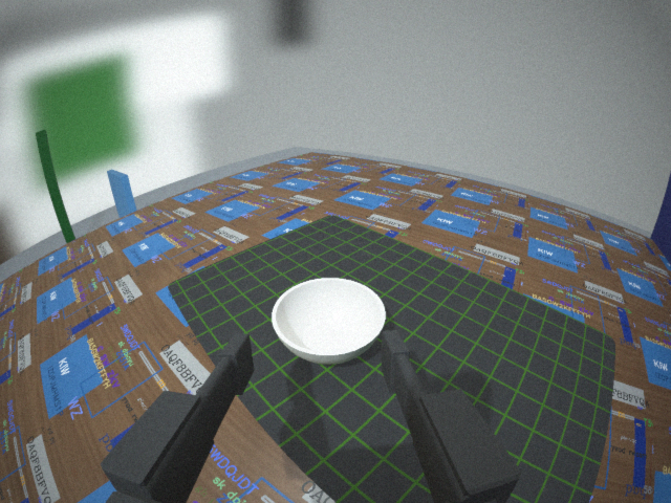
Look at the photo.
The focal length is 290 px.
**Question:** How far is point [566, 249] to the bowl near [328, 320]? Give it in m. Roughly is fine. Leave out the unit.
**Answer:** 0.39

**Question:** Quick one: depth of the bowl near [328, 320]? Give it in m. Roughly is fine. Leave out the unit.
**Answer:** 0.25

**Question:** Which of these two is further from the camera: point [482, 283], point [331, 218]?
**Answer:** point [331, 218]

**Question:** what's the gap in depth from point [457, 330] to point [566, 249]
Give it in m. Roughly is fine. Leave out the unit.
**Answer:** 0.12

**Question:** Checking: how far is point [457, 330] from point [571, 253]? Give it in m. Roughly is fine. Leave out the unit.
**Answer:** 0.29

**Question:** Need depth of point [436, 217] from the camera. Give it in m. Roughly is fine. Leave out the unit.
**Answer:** 0.45

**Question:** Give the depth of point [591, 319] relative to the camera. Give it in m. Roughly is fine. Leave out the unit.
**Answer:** 0.22

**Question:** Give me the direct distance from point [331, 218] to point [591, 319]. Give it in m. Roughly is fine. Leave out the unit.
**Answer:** 0.39

